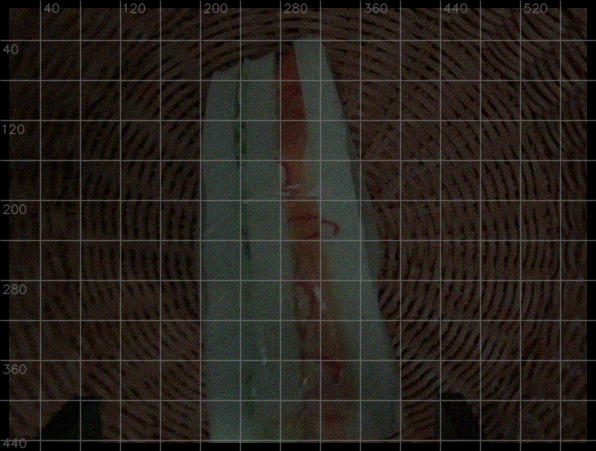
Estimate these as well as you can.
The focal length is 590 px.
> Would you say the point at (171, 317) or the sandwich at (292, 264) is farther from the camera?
point at (171, 317)
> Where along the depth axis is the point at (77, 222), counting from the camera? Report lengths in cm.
26.0
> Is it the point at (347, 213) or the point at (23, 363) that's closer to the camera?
point at (347, 213)
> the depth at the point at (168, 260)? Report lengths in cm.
26.4
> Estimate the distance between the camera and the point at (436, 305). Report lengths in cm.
25.8
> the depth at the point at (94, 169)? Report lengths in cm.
25.6
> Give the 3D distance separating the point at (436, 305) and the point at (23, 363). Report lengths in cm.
17.2
